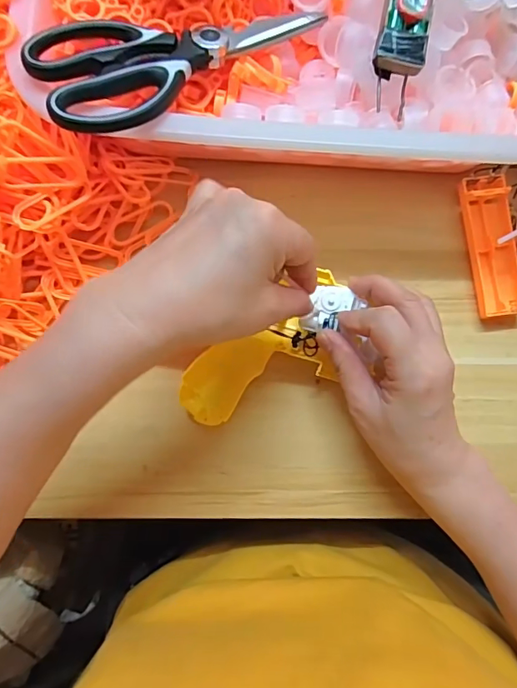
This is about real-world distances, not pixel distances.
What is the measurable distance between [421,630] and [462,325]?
21.2cm

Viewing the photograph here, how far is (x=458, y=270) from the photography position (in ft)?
1.202

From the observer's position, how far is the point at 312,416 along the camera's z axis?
0.353 m

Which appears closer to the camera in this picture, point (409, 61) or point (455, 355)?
point (409, 61)

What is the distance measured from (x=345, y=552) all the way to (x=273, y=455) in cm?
9.9

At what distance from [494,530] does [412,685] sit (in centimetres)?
10.6

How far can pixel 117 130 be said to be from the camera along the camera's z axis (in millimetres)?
289

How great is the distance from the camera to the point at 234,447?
349mm

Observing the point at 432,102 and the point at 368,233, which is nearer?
the point at 432,102

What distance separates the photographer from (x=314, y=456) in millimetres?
350

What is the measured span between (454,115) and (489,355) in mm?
177

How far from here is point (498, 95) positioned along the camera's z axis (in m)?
0.335

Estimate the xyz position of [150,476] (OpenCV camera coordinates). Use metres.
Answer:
(-0.077, 0.097, 0.349)

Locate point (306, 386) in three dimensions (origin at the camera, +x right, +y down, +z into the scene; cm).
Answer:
(3.7, 3.3, 35.4)

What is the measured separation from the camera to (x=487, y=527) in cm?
28.6

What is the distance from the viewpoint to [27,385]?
0.214 metres

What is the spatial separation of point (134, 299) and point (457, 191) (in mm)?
282

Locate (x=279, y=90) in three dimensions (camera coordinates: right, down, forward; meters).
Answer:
(0.016, -0.173, 0.322)

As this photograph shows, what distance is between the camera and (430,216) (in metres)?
0.378

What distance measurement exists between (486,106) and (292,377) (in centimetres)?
24.1

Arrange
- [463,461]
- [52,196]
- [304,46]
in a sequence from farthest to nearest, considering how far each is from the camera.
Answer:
[304,46] → [52,196] → [463,461]

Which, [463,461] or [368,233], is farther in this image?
[368,233]

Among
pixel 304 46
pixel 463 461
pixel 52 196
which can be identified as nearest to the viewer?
pixel 463 461
